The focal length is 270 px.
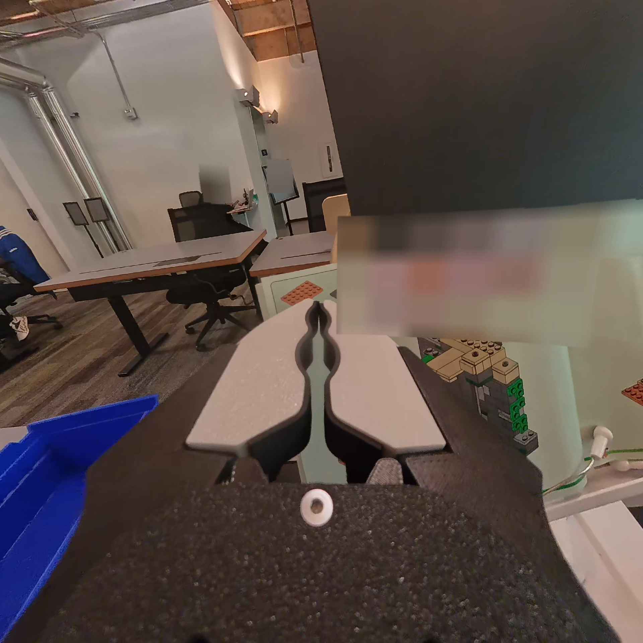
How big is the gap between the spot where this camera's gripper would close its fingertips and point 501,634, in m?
0.122

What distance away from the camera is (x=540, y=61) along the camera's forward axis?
0.558 ft

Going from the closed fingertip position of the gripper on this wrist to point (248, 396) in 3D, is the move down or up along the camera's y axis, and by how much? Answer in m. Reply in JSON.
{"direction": "down", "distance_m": 0.030}

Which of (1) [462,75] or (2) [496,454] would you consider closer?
(2) [496,454]

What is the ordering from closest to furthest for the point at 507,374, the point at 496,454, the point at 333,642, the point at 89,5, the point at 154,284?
the point at 333,642, the point at 496,454, the point at 507,374, the point at 154,284, the point at 89,5

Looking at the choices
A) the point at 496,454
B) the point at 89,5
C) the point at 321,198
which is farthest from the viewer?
the point at 89,5

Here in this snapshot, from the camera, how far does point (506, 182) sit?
0.556 feet

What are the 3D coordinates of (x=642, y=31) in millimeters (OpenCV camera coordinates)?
(210, -190, 176)

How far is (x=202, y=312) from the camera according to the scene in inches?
109.55

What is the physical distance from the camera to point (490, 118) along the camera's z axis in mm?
168

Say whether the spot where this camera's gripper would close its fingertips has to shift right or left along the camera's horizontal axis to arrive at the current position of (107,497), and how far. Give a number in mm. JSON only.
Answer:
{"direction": "left", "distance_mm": 41}

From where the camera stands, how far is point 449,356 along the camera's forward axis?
166mm

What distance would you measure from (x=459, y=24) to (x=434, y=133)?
6.9 centimetres

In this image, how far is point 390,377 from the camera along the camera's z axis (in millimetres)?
82

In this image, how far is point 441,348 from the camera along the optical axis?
16.6 centimetres

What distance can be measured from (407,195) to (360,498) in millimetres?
167

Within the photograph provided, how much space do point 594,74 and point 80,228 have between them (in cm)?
557.9

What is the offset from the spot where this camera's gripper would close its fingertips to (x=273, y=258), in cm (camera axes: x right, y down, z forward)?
(-28.8, -37.1, 147.0)

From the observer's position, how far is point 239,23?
442.7 cm

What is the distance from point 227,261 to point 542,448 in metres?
1.461

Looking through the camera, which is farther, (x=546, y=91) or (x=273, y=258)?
(x=273, y=258)

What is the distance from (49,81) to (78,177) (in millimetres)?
1048

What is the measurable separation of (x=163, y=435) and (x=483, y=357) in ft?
0.559

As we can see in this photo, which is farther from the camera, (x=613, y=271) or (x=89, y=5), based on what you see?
(x=89, y=5)

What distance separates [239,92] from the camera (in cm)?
371.7

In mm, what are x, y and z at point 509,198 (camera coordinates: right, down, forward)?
(118, -77, 170)

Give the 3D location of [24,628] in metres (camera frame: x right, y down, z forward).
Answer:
(-0.043, 0.044, 0.039)
